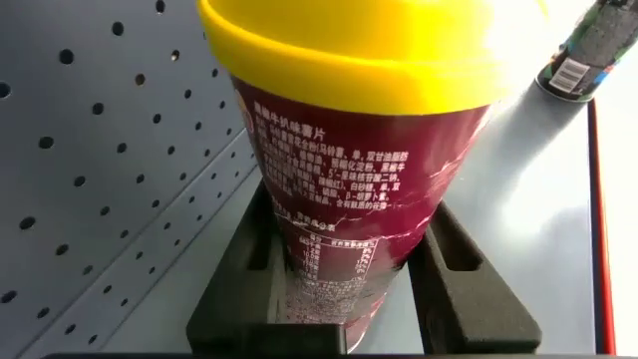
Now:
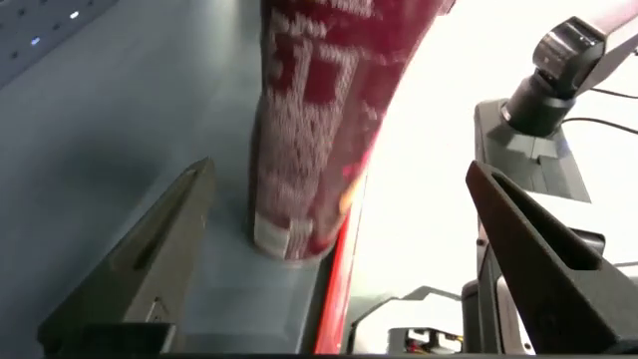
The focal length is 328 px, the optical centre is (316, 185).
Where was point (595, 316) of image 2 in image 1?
on the gripper
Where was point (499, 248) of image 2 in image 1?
on the gripper
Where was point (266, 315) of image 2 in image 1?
out of view
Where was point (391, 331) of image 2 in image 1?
out of view
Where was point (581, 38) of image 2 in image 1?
out of view
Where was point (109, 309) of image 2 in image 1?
on the gripper
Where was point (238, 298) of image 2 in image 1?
out of view
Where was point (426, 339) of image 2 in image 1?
out of view
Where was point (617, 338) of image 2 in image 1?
on the gripper
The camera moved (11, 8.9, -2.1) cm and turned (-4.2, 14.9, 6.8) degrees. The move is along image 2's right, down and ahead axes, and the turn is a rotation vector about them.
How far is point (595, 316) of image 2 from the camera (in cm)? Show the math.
Match in image 1: it moves with the camera, so can't triangulate
Depth ~ 6.8 cm
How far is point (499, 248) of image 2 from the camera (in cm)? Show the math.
Match in image 1: it moves with the camera, so can't triangulate
Depth ~ 10.4 cm
